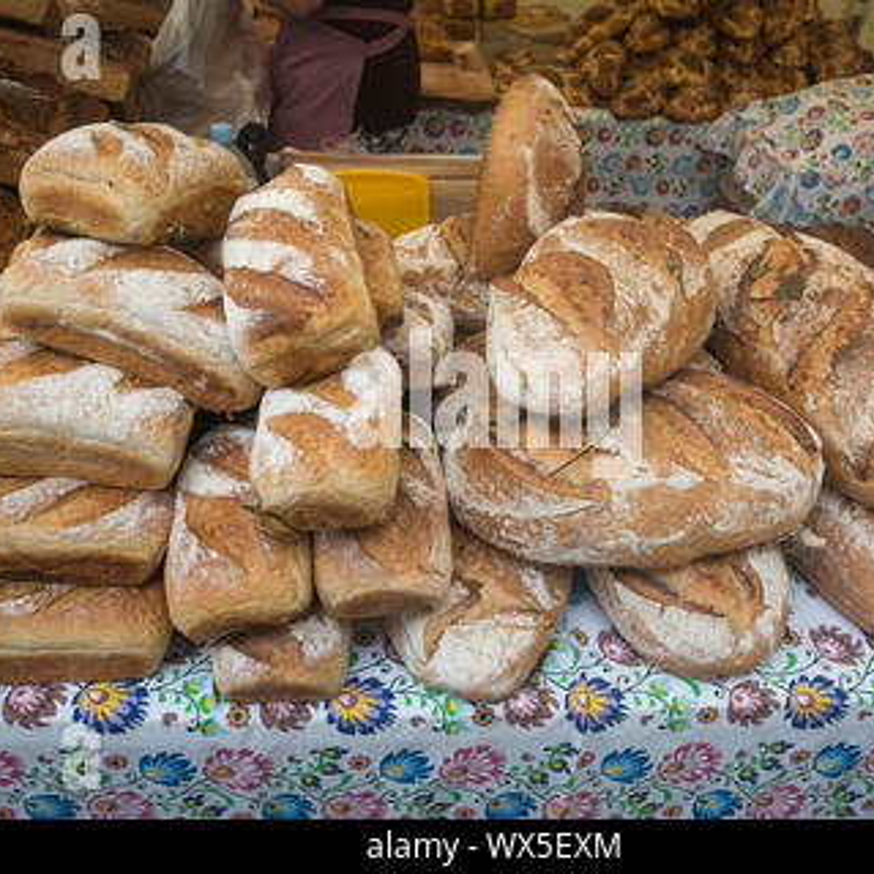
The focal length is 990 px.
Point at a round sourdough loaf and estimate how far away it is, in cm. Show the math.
Location: (640, 479)
Edge pixels: (449, 495), (820, 460)
Span in the image = √((820 - 449)² + (495 - 460)²) = 373 px
True span ≈ 32.1 cm
Distance = focal length · true span / span in the image = 990 · 32.1 / 373 = 85.2 cm
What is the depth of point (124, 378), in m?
0.823
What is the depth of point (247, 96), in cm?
166.4
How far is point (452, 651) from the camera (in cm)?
83.5
